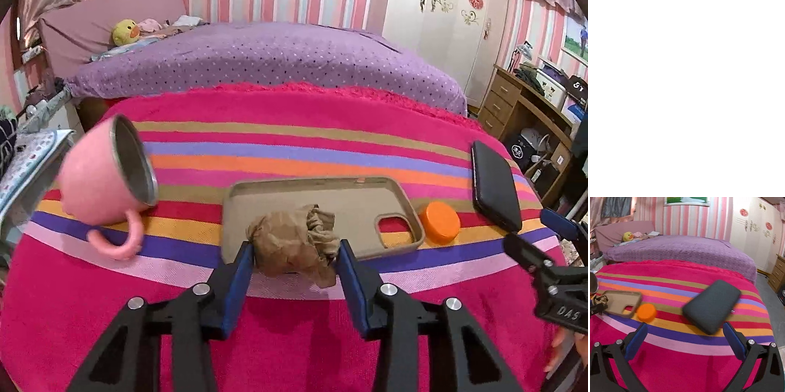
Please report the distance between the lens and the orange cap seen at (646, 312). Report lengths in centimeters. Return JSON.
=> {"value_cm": 16.2}
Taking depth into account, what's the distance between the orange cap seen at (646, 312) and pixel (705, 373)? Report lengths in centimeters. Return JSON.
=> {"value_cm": 14.7}
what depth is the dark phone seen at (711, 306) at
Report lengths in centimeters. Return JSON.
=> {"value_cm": 17.5}
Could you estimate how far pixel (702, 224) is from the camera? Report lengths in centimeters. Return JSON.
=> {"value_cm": 201.6}
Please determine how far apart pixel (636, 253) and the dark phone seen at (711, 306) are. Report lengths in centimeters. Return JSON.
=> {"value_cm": 102.9}
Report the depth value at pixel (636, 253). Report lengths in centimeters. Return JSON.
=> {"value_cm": 84.2}
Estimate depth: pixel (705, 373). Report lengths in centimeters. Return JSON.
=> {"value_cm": 9.4}
